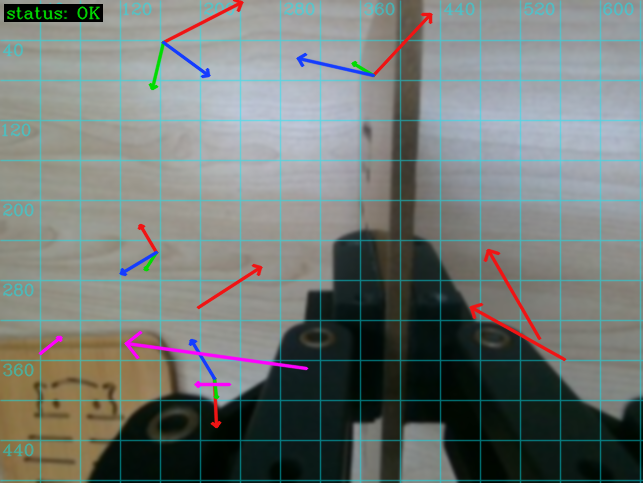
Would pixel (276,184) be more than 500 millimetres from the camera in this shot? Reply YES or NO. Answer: NO
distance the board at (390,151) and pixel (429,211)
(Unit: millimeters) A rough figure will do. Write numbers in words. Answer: one hundred forty-seven millimetres
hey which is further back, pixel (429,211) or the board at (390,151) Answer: pixel (429,211)
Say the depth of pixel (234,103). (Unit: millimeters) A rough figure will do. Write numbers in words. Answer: two hundred thirty-eight millimetres
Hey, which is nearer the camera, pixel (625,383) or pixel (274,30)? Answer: pixel (625,383)
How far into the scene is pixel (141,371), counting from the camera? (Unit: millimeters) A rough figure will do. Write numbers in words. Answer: two hundred fifty-seven millimetres
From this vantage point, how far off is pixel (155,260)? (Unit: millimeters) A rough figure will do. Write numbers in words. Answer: two hundred fifty-eight millimetres
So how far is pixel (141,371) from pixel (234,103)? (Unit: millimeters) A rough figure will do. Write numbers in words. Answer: one hundred sixty-one millimetres
